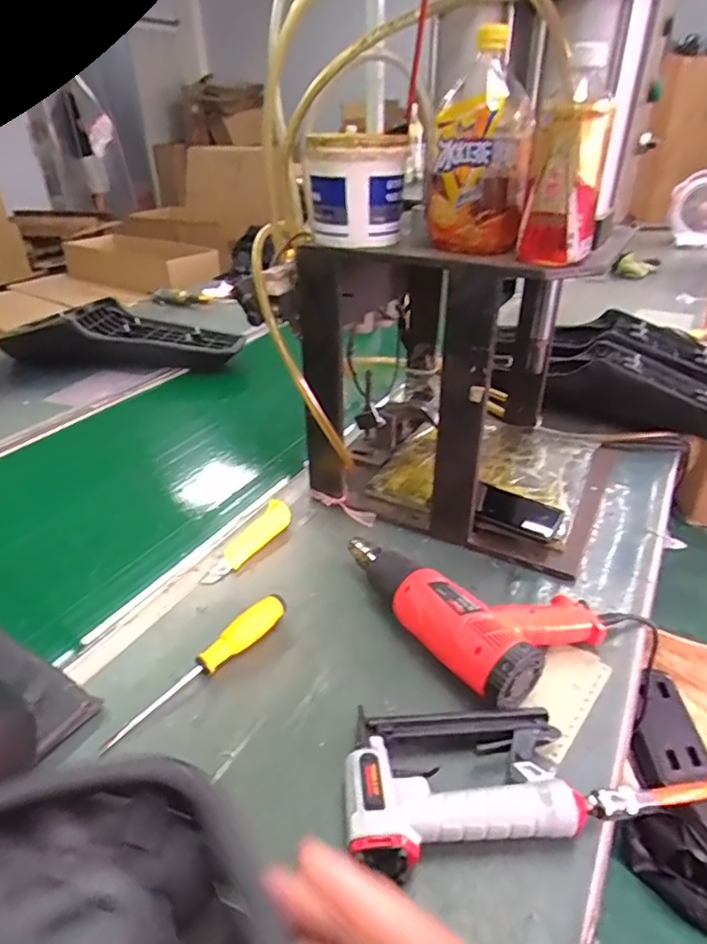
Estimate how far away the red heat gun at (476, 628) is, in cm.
68.2
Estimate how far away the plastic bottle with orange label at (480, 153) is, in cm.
61.2
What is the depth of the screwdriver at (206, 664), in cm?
61.0
